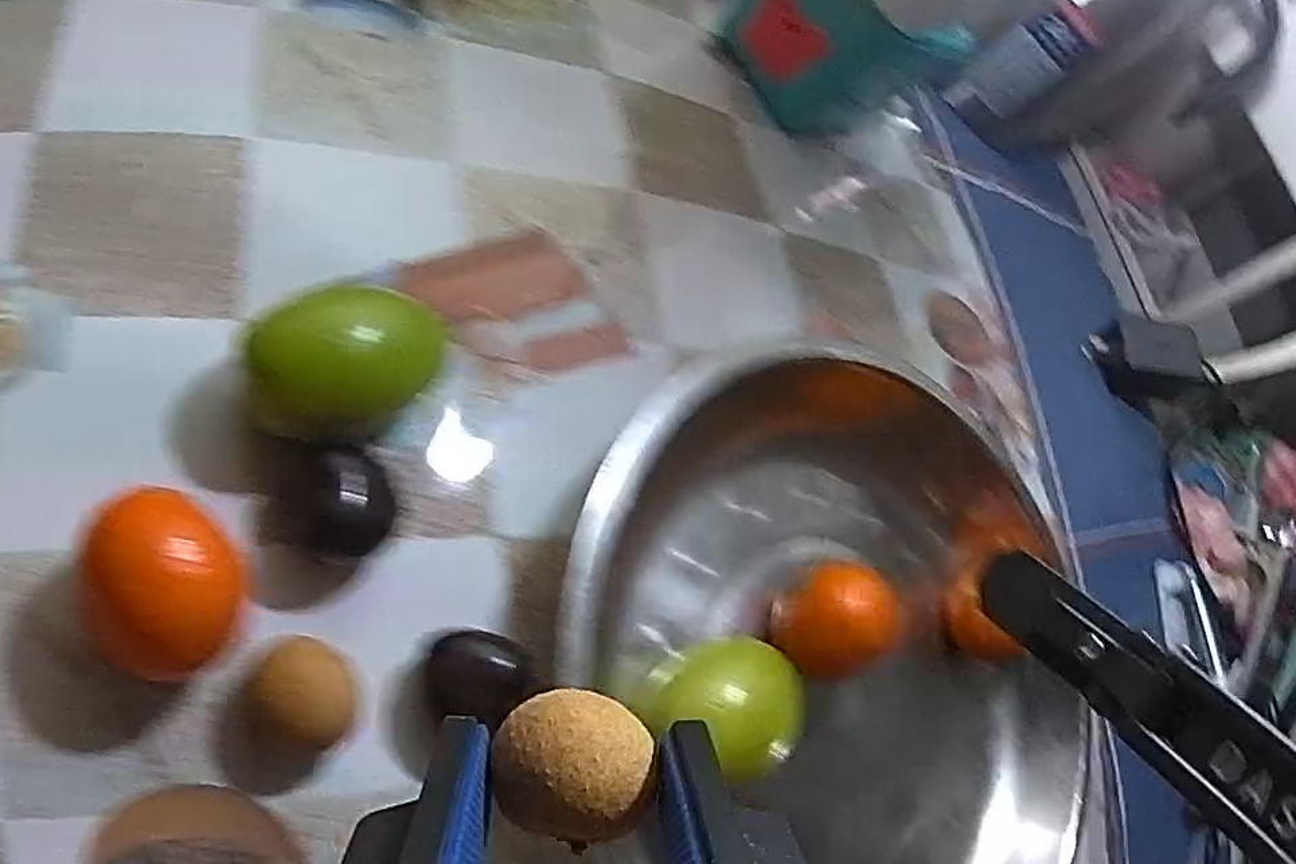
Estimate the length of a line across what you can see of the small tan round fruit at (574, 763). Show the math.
Actual span ≈ 2.3 cm
Opposite edges: (544, 836), (603, 695)
Apparent span = √((603 - 544)² + (836 - 695)²) = 153 px
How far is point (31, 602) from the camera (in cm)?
16.2
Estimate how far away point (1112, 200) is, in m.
0.532
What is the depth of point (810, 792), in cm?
24.6
